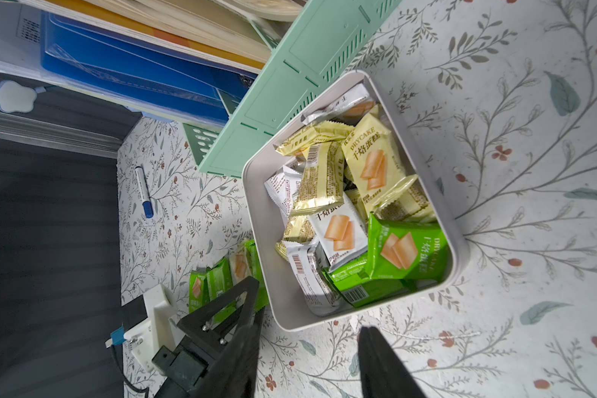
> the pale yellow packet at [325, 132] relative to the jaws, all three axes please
right: 1 cm, up: 3 cm and forward: 18 cm
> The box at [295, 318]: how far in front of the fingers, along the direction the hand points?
12 cm
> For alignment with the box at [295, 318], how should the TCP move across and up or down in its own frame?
left: 2 cm and down: 14 cm
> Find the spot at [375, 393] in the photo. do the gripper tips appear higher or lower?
higher
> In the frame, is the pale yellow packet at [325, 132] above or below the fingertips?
above
